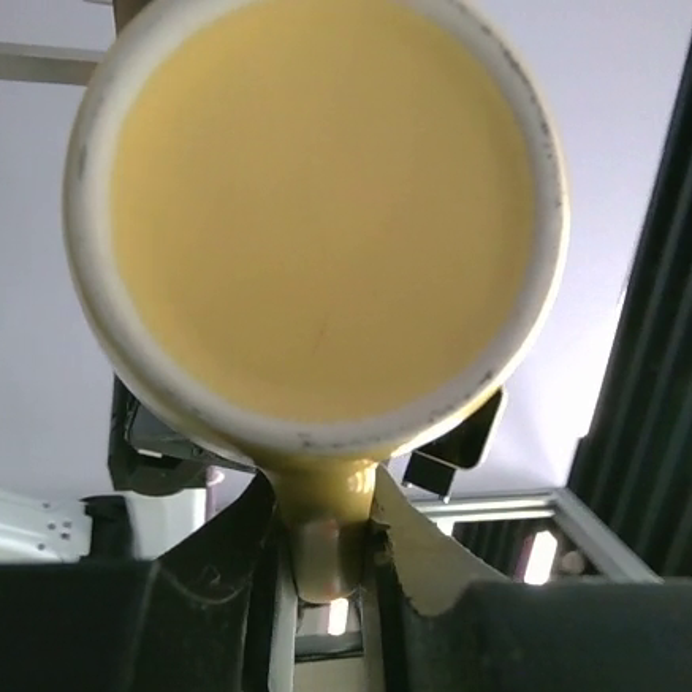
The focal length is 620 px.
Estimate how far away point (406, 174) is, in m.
0.078
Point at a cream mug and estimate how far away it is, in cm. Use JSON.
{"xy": [320, 458], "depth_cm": 7.9}
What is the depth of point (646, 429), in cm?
240.2
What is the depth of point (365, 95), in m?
0.078
